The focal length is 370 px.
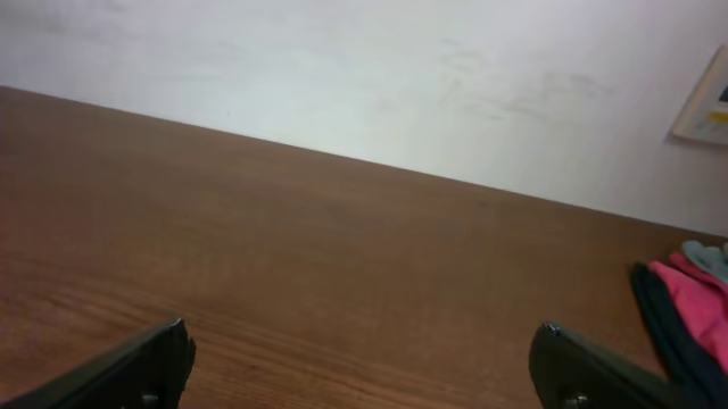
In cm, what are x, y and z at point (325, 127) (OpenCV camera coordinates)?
(-5.8, -12.6, 61.4)

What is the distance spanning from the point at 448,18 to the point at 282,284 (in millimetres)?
417

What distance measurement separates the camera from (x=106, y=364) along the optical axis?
2.63 inches

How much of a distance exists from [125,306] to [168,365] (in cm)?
26.4

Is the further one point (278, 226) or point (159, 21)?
point (159, 21)

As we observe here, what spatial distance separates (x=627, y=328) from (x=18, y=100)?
95.2 cm

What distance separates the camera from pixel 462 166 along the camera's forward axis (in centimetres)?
60.6

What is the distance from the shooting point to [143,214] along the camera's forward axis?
41.1cm

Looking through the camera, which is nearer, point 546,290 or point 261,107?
point 546,290

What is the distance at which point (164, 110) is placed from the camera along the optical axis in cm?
64.9

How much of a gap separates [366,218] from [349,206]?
34 millimetres

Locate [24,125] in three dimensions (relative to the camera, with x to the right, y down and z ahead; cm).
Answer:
(-51.3, -11.9, 55.7)

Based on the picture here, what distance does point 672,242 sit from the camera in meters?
0.54

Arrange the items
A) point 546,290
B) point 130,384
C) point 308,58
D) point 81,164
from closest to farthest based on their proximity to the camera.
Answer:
point 130,384
point 546,290
point 81,164
point 308,58

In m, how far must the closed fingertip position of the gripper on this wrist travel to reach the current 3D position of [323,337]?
0.22

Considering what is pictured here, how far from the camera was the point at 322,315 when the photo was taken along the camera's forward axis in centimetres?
32.3

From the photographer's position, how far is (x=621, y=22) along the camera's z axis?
0.47 metres

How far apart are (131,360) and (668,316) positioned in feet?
1.62

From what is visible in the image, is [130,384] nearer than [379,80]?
Yes

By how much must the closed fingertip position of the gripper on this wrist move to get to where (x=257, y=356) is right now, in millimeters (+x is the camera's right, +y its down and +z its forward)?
(-78, 81, 182)

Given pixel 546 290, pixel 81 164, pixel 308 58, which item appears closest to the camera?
pixel 546 290

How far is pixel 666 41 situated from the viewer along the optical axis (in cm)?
47.6

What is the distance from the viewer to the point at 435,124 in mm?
581

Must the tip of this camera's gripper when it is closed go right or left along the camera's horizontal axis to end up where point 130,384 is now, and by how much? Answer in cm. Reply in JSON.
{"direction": "left", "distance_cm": 4.4}

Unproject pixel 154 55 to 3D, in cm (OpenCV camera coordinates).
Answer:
(-34.1, -24.5, 60.4)

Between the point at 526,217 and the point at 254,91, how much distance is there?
47.1 centimetres

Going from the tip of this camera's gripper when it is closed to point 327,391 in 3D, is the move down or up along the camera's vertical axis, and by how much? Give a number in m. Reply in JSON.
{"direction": "down", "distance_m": 0.099}
